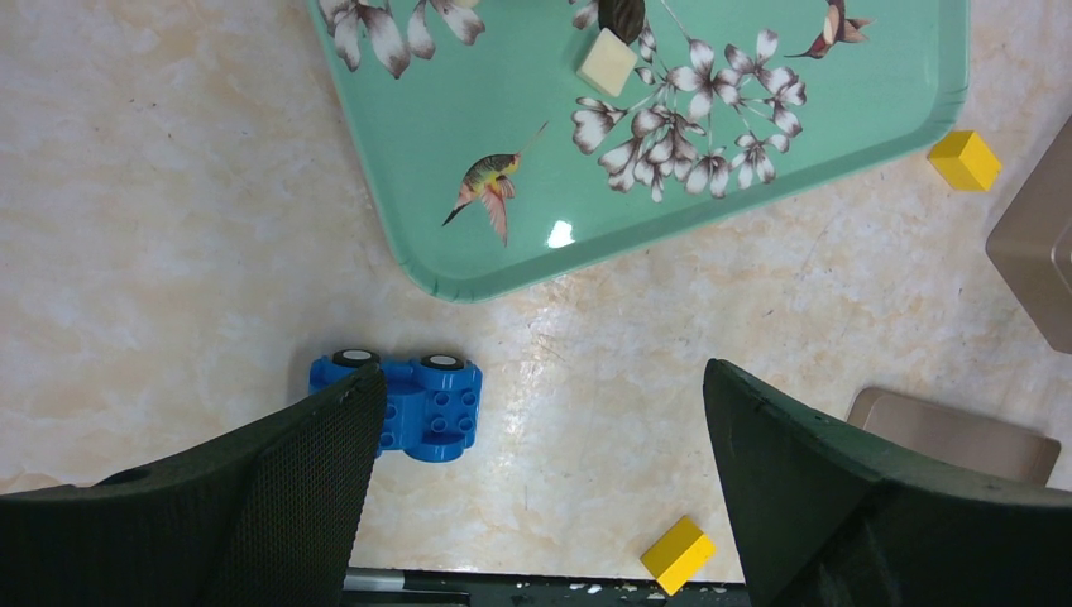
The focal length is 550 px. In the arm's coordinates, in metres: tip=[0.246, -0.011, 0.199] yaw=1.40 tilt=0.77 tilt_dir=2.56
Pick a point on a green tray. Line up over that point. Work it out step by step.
Green tray: at (444, 110)
Where the gripper would land: (435, 289)
Offset right in the image ≈ 0.009 m
Offset up in the image ≈ 0.097 m
Image right, in the arm's axes = (cos(yaw), sin(yaw)) = (cos(1.40), sin(1.40)) = (0.170, 0.985)
Image up, in the arm's axes = (-sin(yaw), cos(yaw)) = (-0.985, 0.170)
Move = offset right × image right + offset up × image up = 0.009 × (0.170, 0.985) + 0.097 × (-0.985, 0.170) = (-0.094, 0.025) m
Target = tip + move = (0.246, -0.011) + (-0.094, 0.025) = (0.152, 0.014) m
Distance to move = √((-0.094)² + 0.025²) = 0.097 m
Already lined up (within 0.02 m)? 0.097 ≥ 0.02, so no
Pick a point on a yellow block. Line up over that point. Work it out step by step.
Yellow block: at (683, 549)
Where the gripper would land: (435, 289)
Offset right in the image ≈ 0.181 m
Offset up in the image ≈ -0.208 m
Image right, in the arm's axes = (cos(yaw), sin(yaw)) = (cos(1.40), sin(1.40)) = (0.170, 0.985)
Image up, in the arm's axes = (-sin(yaw), cos(yaw)) = (-0.985, 0.170)
Move = offset right × image right + offset up × image up = 0.181 × (0.170, 0.985) + (-0.208) × (-0.985, 0.170) = (0.236, 0.143) m
Target = tip + move = (0.246, -0.011) + (0.236, 0.143) = (0.482, 0.132) m
Distance to move = √(0.236² + 0.143²) = 0.276 m
Already lined up (within 0.02 m)? 0.276 ≥ 0.02, so no
